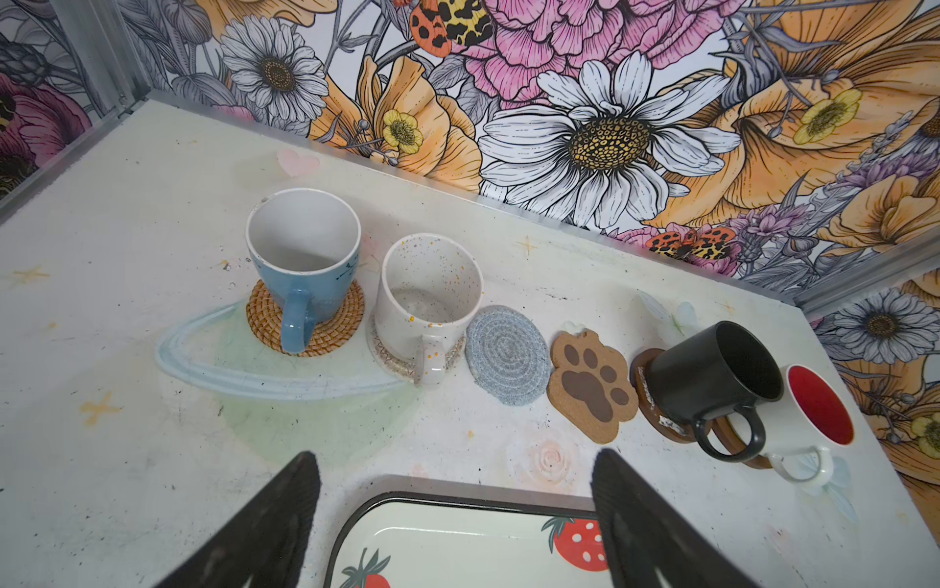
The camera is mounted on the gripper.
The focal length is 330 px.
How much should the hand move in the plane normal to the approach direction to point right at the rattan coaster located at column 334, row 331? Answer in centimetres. The in-plane displacement from the gripper axis to the rattan coaster located at column 334, row 331 amounts to 11.9 centimetres to the left and 10.0 centimetres down.
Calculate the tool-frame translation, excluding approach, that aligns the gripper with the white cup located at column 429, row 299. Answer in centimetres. To line the gripper up with the white cup located at column 429, row 299 in its own frame, it should move 2.8 centimetres to the left and 9.2 centimetres down.
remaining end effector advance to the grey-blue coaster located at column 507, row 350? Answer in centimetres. 24.5 centimetres ahead.
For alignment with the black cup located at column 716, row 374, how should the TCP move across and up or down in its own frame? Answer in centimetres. To line the gripper up with the black cup located at column 716, row 374 in its own frame, it should move 26.4 centimetres to the right and 13.8 centimetres down.
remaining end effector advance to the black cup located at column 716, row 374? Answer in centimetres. 19.4 centimetres ahead.
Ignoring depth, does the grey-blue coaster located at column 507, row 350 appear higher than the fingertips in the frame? Yes.
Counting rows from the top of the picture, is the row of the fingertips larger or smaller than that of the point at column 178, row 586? The row number is smaller for the fingertips.
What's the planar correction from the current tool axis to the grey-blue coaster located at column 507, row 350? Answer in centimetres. Move the gripper 6.0 centimetres to the right and 14.6 centimetres down.
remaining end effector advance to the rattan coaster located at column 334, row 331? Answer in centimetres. 21.4 centimetres ahead.
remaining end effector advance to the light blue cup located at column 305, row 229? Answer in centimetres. 22.8 centimetres ahead.
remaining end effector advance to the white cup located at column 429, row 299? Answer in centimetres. 26.1 centimetres ahead.
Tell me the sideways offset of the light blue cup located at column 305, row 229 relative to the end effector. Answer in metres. Best guess: 0.134 metres to the left.
